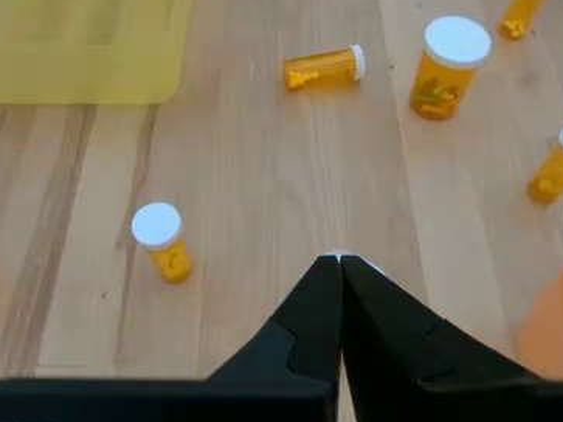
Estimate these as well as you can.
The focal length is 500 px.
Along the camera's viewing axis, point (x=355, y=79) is 40 cm out.
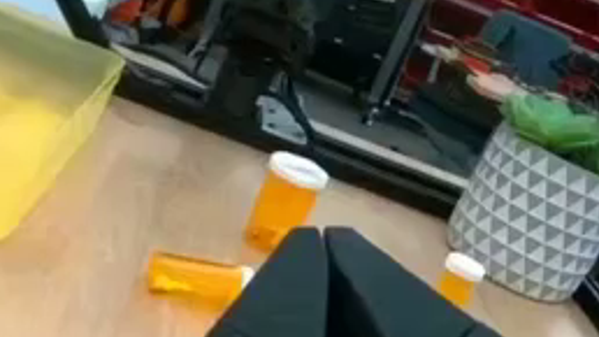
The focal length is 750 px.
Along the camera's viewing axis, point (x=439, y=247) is 72 cm out.
